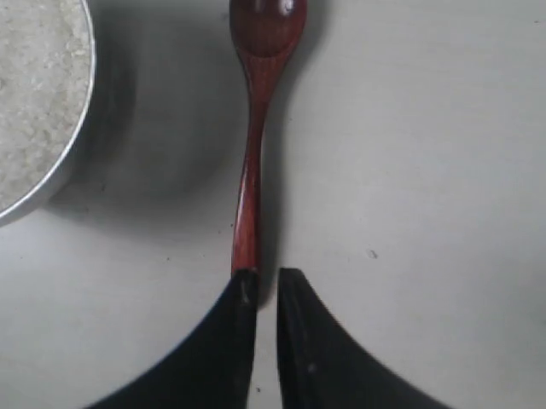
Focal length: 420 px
If this image were projected onto a thin translucent screen, which side of the spoon at (266, 25) would the rice at (44, 33) seem to be on, left or right, to someone standing behind the screen?
[a] right
[b] left
[a]
Suppose the rice at (44, 33) and the spoon at (266, 25) switched positions. On which side of the spoon at (266, 25) would the rice at (44, 33) then be, right or left?
[a] left
[b] right
[b]
